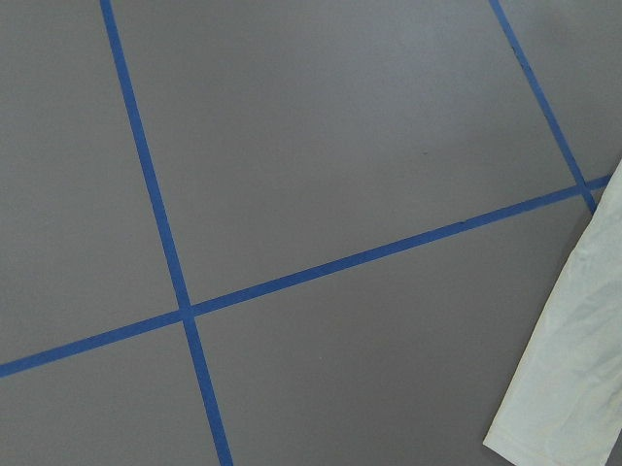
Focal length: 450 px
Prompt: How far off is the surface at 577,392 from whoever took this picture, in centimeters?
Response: 40 cm from the camera.

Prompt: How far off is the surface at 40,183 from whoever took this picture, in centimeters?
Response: 40 cm from the camera.

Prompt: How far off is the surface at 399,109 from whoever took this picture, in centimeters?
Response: 45 cm from the camera.

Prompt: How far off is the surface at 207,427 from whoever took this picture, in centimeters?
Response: 37 cm from the camera.

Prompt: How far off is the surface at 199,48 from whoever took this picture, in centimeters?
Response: 45 cm from the camera.

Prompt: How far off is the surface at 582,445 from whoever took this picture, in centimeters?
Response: 39 cm from the camera.

